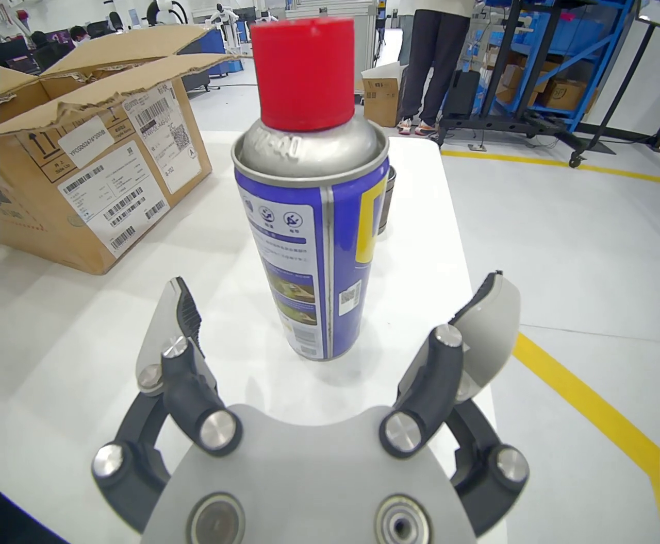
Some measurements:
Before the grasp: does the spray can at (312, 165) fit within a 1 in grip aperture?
no

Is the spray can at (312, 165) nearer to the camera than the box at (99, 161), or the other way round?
spray can

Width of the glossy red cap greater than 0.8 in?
yes

